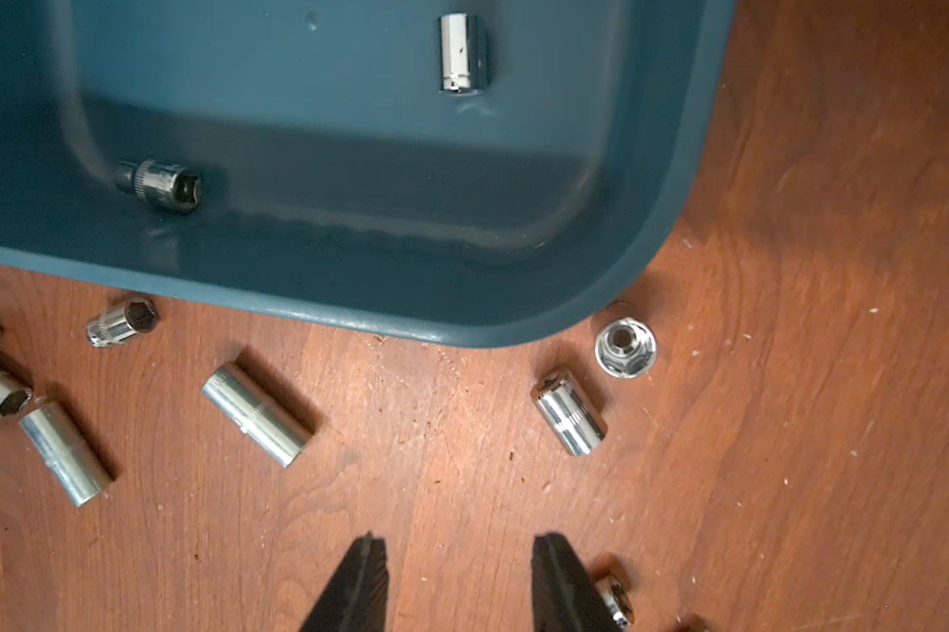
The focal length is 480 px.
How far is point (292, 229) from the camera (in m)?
0.188
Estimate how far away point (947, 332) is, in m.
0.156
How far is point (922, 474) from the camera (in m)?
0.167
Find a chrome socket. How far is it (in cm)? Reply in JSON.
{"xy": [262, 419], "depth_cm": 20.0}
